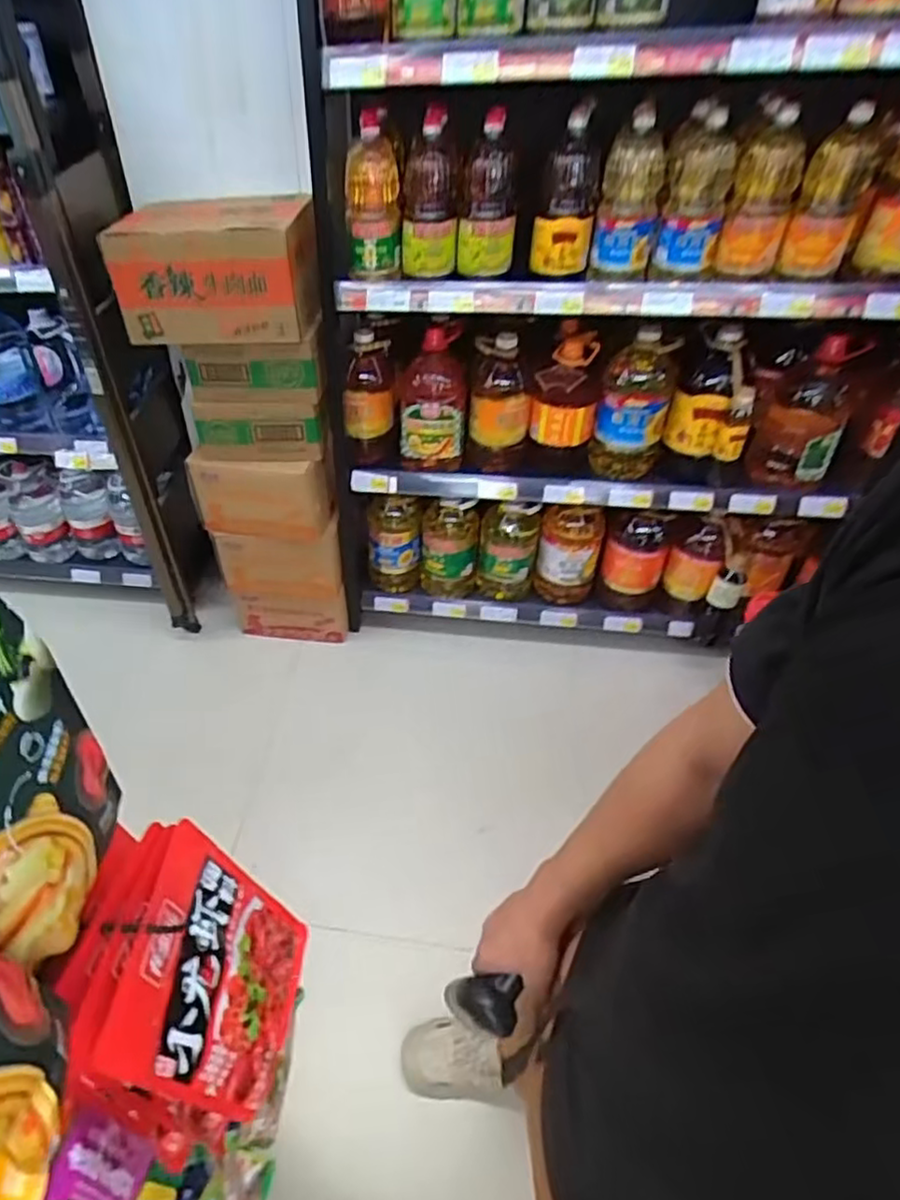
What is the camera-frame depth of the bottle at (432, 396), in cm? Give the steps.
Opposite edges: (437, 322), (429, 471)
Actual size across the view ≈ 34.6 cm
Apparent size = √((437 − 429)² + (471 − 322)²) = 149 px
Focal length ≈ 670 px
Depth = focal length × actual size / apparent size = 670 × 34.6 / 149 = 155.6 cm
